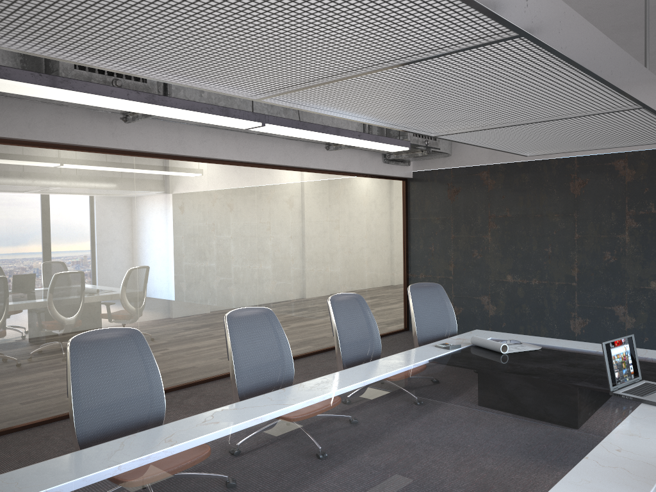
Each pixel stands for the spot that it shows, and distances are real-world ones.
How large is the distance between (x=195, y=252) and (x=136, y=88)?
2.41 meters

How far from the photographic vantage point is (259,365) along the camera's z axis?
348 centimetres

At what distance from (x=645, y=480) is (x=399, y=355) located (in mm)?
2115

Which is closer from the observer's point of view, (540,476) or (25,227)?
(540,476)

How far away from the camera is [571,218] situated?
739cm

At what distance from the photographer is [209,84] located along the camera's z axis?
253cm

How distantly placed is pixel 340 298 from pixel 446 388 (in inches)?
49.4

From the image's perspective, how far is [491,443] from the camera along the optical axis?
239 centimetres

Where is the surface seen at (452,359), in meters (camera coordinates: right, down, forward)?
(0.86, 0.78, 3.91)

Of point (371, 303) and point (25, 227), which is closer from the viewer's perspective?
point (25, 227)

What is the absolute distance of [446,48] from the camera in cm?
205

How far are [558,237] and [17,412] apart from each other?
6.46 meters

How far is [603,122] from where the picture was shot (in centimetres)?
364

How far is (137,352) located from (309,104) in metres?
1.57

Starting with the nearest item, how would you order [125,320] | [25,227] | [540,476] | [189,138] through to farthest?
[540,476]
[25,227]
[125,320]
[189,138]

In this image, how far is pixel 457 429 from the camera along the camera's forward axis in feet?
8.42

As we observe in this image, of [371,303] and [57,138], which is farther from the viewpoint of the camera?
[371,303]

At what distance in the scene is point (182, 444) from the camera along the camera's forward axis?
2.44 m

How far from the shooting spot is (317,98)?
112 inches

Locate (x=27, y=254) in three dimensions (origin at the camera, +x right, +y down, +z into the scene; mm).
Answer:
(-2553, 74, 4832)

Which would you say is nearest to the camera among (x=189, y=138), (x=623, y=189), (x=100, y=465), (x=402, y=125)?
(x=100, y=465)

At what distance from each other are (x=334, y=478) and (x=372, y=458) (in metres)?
0.24

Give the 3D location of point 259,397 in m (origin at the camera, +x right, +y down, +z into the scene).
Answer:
(-0.37, 0.82, 3.09)
